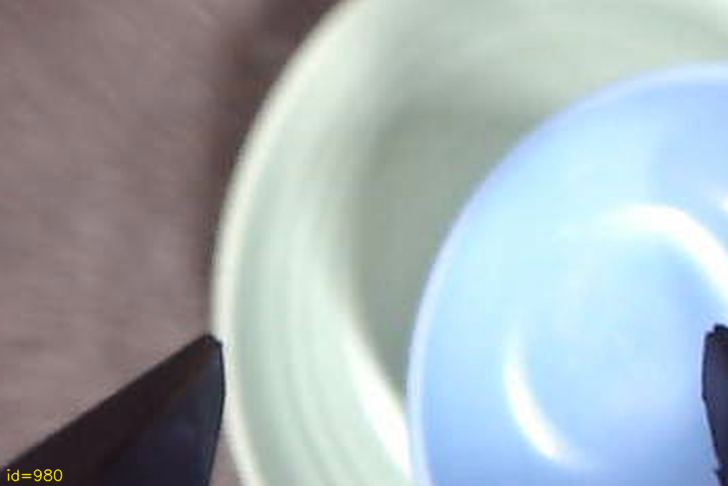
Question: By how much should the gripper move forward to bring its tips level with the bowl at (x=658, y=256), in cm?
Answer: 12.1 cm.

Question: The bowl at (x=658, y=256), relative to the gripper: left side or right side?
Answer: Right.

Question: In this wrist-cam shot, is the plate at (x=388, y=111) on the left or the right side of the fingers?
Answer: Left.

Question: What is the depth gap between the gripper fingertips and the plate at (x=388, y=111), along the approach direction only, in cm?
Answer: 11.9 cm.

